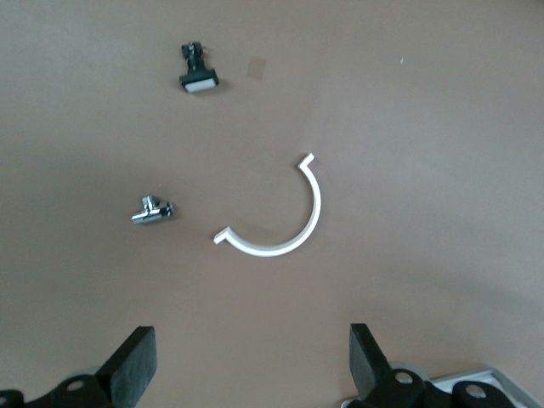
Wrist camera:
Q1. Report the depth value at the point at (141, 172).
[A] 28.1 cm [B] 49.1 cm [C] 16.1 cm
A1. B

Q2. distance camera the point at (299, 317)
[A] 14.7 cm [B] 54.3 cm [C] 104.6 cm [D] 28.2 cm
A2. B

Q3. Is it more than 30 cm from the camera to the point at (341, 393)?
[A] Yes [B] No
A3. A

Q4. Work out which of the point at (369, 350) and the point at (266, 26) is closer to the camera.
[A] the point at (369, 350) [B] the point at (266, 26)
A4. A

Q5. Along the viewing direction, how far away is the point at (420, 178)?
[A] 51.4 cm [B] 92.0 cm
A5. A

